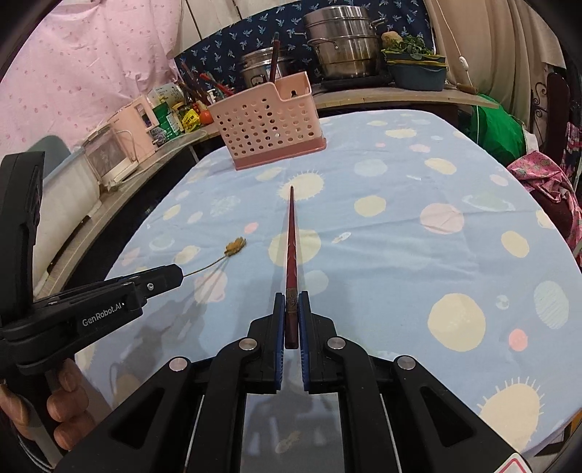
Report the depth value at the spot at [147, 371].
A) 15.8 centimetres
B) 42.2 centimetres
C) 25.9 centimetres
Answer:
A
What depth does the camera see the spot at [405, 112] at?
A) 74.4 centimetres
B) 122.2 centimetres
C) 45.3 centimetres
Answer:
C
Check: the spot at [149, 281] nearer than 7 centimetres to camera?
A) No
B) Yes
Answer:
A
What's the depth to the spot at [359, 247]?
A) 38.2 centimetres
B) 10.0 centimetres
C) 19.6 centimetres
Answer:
C
